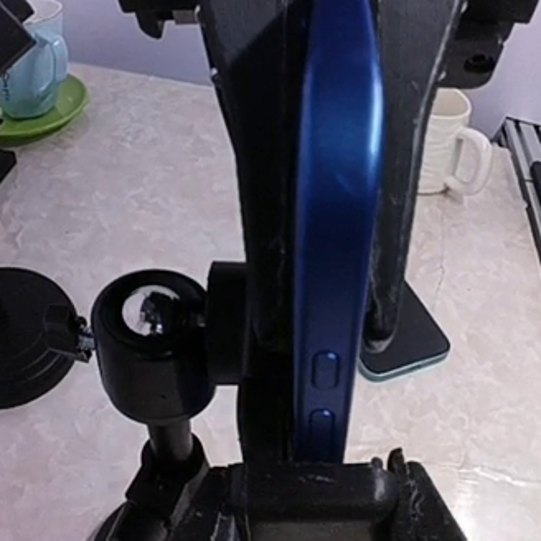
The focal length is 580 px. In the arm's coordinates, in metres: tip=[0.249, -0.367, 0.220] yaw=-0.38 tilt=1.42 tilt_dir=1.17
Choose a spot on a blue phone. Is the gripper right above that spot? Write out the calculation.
Blue phone: pixel (335, 216)
Where the gripper would land: (314, 488)
Offset right in the picture: about -0.006 m, ignoring height (the point only appears right of the landing spot because of the viewpoint)
Offset up in the picture: about 0.000 m
Picture right, in the arm's axes = (cos(yaw), sin(yaw)) = (cos(-0.38), sin(-0.38)) = (0.929, -0.371)
Picture up, in the arm's axes = (-sin(yaw), cos(yaw)) = (0.371, 0.929)
Move = offset right * picture right + offset up * picture up = -0.006 * (0.929, -0.371) + 0.000 * (0.371, 0.929) = (-0.006, 0.002) m
Goal = tip + move = (0.249, -0.367) + (-0.006, 0.002) = (0.243, -0.365) m
Length of the move = sqrt((-0.006)^2 + 0.002^2) = 0.006 m
Lined up (within 0.02 m)? 0.006 < 0.02, so yes
